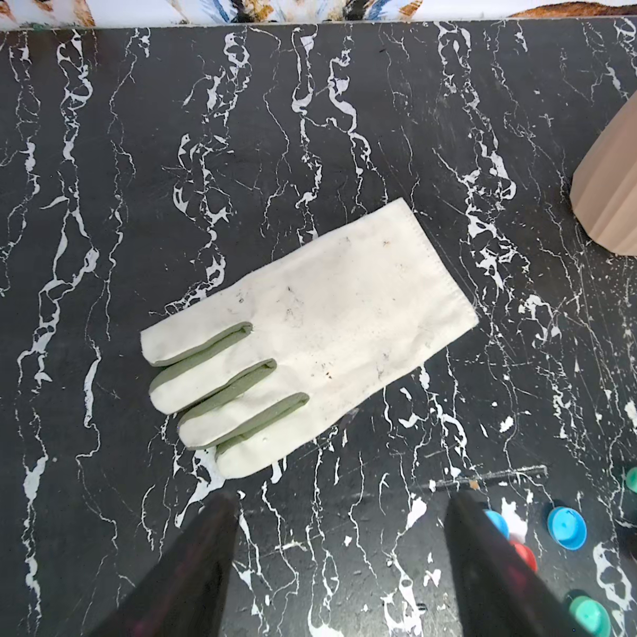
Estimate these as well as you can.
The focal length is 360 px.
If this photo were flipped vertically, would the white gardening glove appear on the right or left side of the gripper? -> left
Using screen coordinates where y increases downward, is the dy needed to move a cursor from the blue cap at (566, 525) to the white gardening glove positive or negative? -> negative
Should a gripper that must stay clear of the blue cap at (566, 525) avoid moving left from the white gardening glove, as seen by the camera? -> no
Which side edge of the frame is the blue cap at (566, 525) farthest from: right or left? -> left
